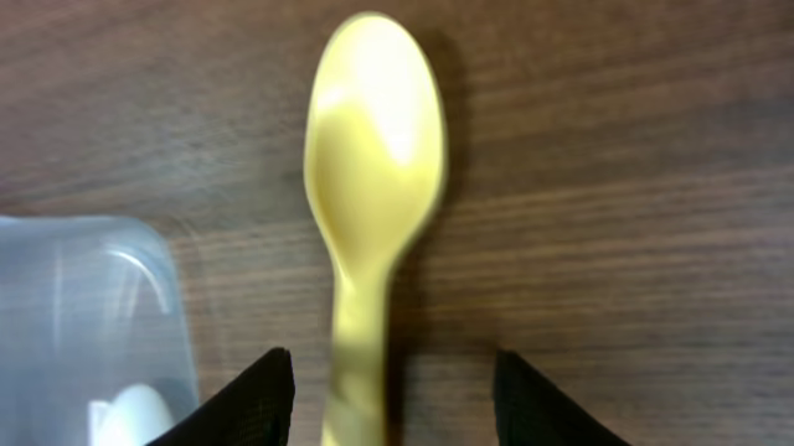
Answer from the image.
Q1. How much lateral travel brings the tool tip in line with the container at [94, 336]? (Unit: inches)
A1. 3.8 inches left.

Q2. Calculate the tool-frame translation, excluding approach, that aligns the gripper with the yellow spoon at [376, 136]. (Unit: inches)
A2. 0.1 inches left / 2.0 inches up.

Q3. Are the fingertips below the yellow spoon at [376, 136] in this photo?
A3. Yes.

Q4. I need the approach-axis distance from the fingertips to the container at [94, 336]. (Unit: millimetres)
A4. 28 millimetres.

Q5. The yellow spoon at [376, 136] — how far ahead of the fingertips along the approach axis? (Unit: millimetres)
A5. 14 millimetres.

